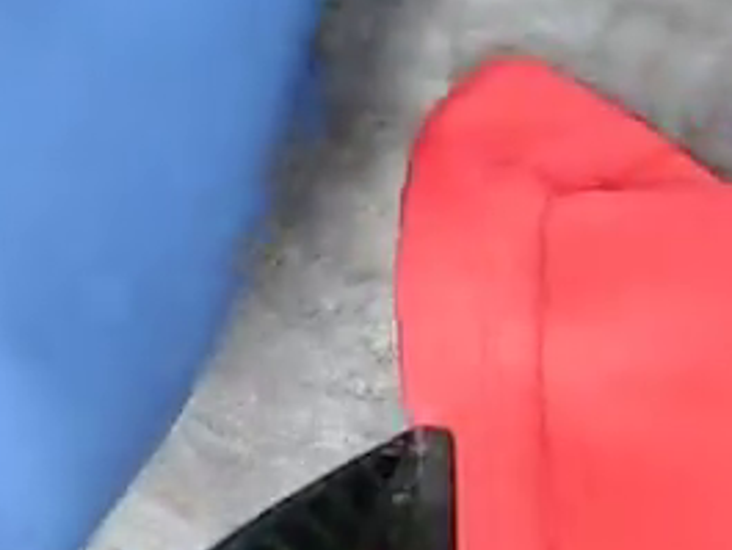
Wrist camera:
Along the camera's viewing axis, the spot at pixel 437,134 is 14.2 cm out.
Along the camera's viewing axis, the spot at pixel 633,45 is 13.4 cm out.
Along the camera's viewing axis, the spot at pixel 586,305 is 14.0 cm out.
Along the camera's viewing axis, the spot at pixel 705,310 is 13.9 cm out.
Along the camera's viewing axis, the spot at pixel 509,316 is 14.1 cm out.
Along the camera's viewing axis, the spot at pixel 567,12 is 13.3 cm out.
